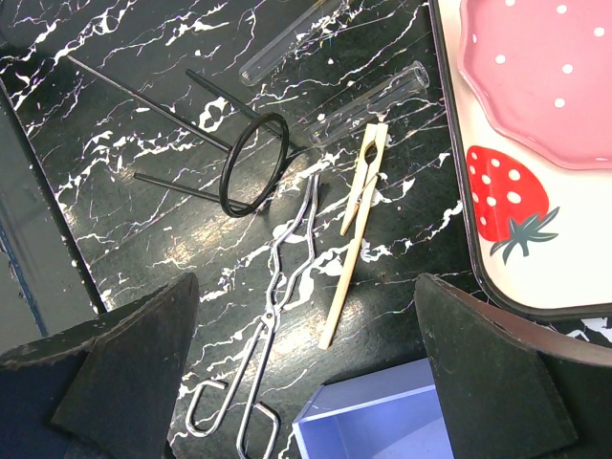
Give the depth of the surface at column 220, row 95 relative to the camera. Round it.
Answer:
33 cm
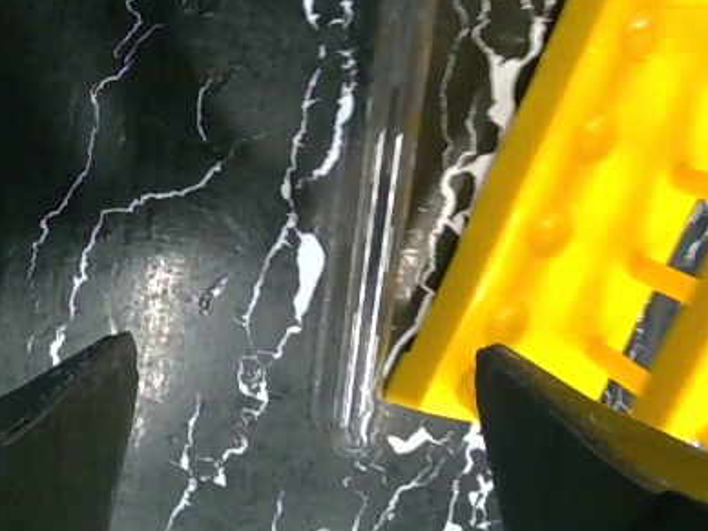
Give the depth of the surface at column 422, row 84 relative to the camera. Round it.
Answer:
20 cm
